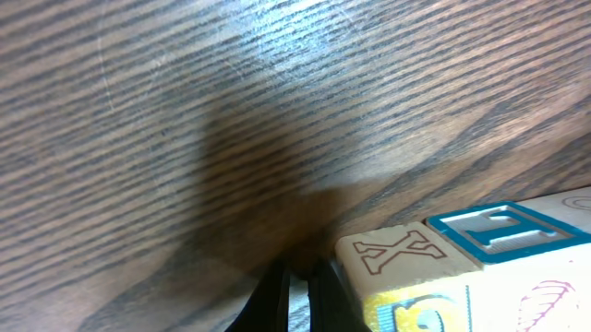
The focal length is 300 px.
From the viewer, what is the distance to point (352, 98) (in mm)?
86

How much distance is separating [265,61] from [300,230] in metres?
0.051

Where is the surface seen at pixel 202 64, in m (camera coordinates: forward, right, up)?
(0.081, -0.026, 0.028)

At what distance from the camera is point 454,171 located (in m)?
0.094

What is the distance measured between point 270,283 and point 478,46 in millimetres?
88

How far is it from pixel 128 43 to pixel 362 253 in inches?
3.39

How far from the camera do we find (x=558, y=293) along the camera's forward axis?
0.241 ft

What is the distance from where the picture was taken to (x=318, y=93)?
0.085 m

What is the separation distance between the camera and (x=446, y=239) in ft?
0.278

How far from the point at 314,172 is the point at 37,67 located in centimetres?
8.0

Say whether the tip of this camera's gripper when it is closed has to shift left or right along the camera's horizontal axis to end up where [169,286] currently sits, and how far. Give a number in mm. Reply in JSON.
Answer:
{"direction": "left", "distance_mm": 39}

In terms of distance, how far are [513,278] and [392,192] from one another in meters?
0.037

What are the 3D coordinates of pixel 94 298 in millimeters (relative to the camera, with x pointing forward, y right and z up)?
(92, -63, -41)

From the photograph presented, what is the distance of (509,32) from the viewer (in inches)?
3.39

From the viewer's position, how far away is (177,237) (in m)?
0.091

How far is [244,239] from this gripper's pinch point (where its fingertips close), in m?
0.019

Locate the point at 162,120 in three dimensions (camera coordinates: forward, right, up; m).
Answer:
(0.083, -0.038, 0.013)

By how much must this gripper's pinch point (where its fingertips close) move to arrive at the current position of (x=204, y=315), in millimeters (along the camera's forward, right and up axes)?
(1, -29, -15)

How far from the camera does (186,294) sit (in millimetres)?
95

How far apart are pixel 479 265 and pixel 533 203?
3.8 centimetres

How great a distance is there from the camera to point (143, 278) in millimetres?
92
